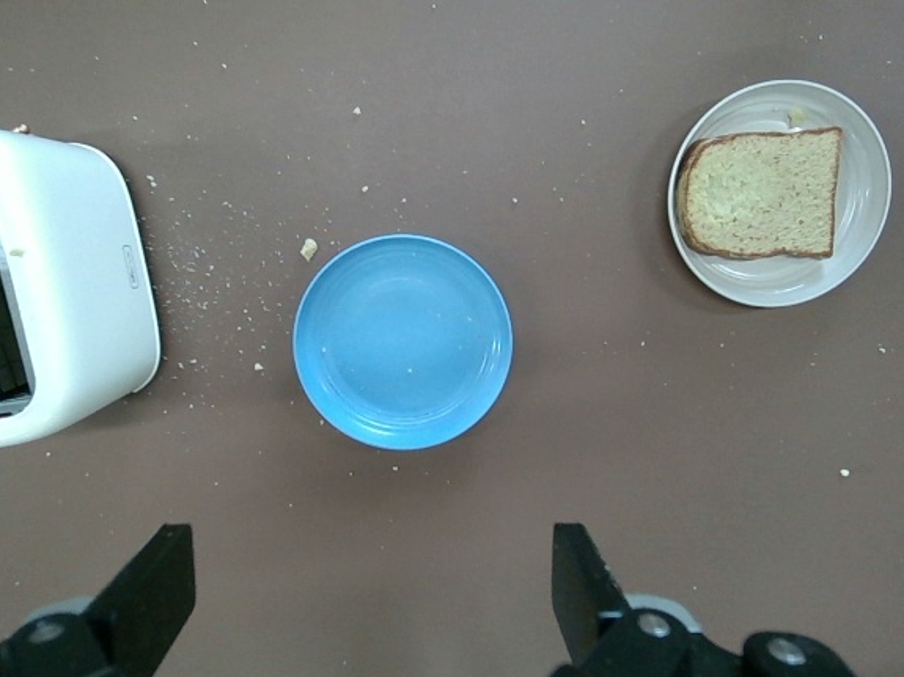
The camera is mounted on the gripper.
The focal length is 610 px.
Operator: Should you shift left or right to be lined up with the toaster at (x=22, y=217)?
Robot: left
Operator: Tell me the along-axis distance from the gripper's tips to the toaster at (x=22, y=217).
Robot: 24.4 centimeters
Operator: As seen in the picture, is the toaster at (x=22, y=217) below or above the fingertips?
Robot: above
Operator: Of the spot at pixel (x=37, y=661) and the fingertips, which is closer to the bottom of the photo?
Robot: the spot at pixel (x=37, y=661)
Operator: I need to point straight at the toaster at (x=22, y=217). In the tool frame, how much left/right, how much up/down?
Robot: left 24.9 centimeters and up 10.0 centimeters
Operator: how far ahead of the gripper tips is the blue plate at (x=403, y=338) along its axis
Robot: 40.3 centimeters
